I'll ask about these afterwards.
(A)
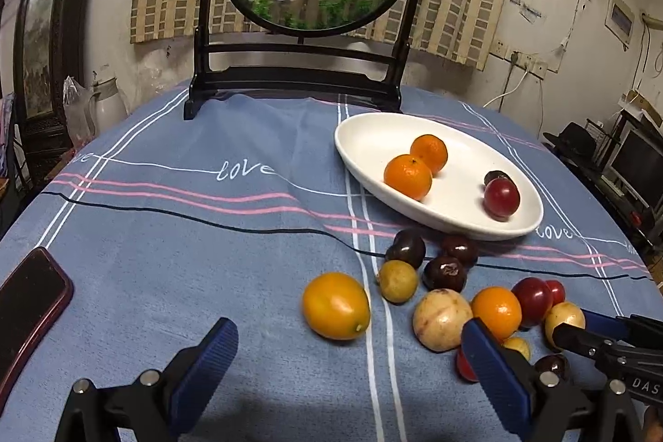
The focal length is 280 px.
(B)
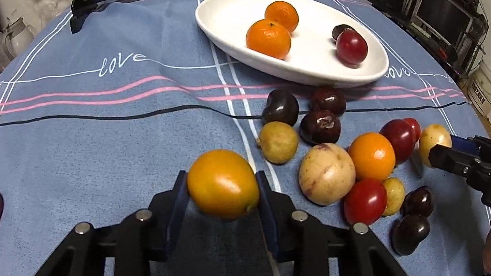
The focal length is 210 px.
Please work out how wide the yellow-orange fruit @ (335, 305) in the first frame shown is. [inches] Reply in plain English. roughly 1.5 inches
